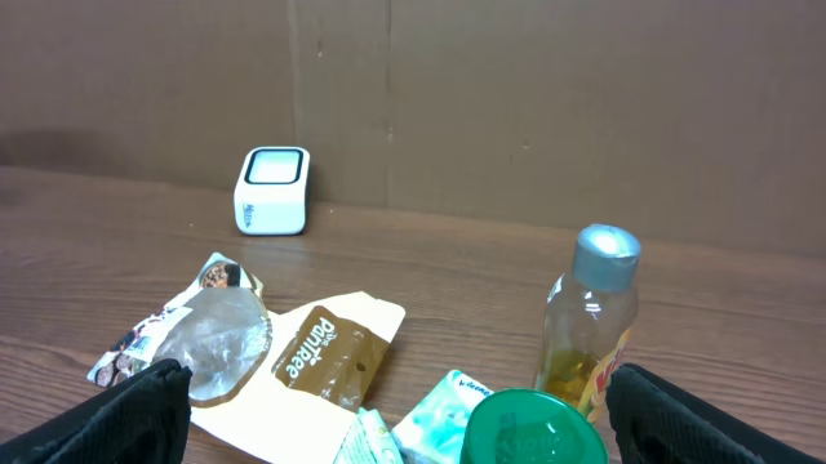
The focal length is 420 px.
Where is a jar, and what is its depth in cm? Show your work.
Location: (536, 429)
Endpoints: (467, 425), (591, 425)
Size in the image = 591 − 467 = 124 px
True size ≈ 6.1 cm
Distance = focal length × true size ÷ size in the image = 420 × 6.1 ÷ 124 = 20.7 cm
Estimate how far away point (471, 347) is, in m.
0.373
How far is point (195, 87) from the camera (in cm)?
64.6
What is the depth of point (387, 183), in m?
0.642
